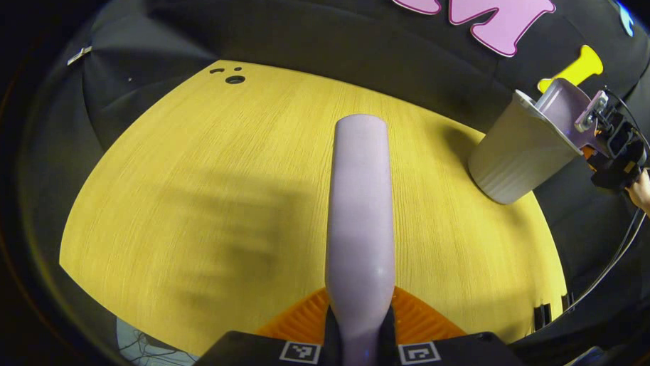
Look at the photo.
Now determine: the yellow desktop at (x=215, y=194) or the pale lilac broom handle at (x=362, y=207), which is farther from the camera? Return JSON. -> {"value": "yellow desktop"}
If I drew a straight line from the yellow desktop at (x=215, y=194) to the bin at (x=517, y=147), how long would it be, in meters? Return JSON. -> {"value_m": 0.536}
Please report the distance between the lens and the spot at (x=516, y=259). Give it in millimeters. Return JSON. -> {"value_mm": 319}
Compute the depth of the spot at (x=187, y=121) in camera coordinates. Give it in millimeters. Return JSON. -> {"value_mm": 379}
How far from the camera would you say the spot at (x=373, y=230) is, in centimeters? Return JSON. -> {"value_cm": 11.1}
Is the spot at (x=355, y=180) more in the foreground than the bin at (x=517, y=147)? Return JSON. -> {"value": true}
